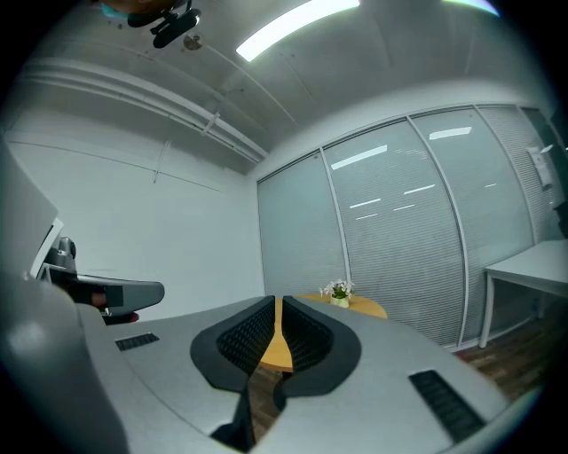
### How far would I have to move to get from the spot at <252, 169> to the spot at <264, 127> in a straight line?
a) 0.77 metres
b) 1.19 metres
a

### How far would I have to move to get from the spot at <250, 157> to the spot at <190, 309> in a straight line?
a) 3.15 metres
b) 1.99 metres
b

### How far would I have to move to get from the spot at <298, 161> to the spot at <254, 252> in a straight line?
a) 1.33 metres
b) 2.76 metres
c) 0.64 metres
a

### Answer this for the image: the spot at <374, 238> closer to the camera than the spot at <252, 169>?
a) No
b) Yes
b

